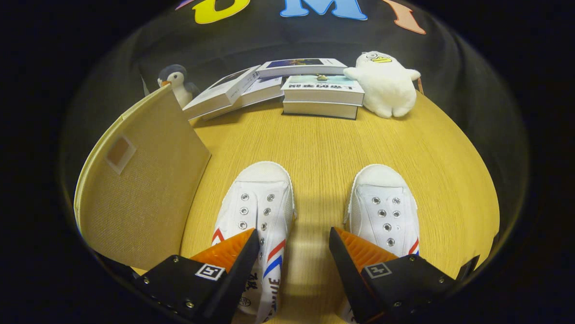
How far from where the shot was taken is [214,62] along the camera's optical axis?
55.8 centimetres

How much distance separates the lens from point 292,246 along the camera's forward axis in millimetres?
166

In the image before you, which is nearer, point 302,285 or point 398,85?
point 302,285

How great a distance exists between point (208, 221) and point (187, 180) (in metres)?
0.083

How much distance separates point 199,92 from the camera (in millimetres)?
418

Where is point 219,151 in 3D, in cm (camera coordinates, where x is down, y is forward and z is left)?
(-2.4, 29.4, 13.3)

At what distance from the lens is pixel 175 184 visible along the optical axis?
7.50 inches

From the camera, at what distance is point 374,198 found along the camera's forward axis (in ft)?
0.471

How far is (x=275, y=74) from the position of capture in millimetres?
360

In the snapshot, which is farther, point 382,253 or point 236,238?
point 236,238

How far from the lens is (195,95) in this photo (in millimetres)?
411

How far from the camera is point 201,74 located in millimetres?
604

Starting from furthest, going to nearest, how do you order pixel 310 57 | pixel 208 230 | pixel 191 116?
pixel 310 57
pixel 191 116
pixel 208 230

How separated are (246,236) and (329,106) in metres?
0.298

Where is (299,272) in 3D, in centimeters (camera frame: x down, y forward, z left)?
(14.7, 14.2, -1.2)

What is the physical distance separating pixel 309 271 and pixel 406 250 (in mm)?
111

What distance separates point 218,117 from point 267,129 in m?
0.170

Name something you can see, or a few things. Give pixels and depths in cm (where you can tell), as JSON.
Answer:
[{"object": "beige fabric storage box", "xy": [139, 188]}, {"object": "small penguin toy", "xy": [176, 83], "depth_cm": 33.0}, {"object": "white plush duck", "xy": [387, 83], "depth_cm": 24.8}, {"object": "table", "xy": [319, 144], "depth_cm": 26.9}]
